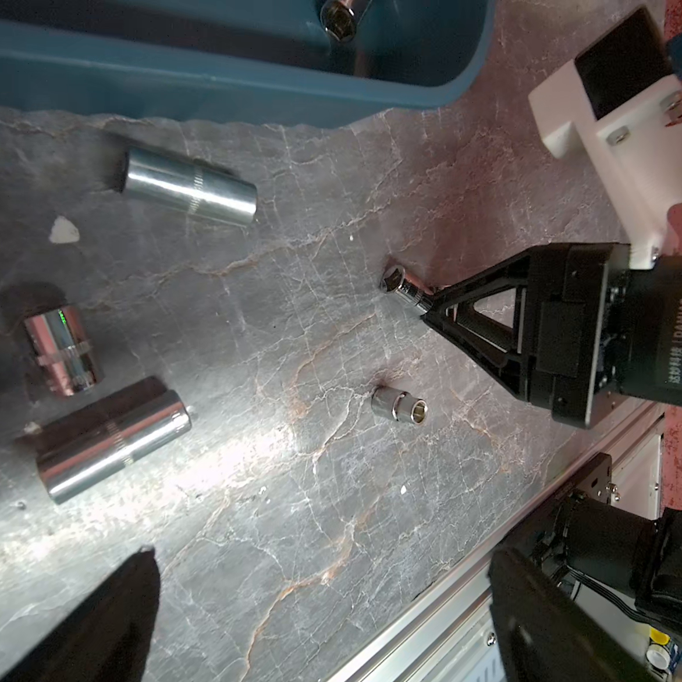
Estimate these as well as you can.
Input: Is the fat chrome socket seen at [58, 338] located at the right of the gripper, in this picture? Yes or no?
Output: No
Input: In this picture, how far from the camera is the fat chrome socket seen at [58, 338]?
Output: 12.3 cm
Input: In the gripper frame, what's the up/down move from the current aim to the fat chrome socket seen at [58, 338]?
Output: Up by 3.5 cm
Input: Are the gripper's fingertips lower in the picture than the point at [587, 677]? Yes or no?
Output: No
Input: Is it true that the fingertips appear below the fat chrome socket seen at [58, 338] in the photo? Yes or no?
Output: Yes
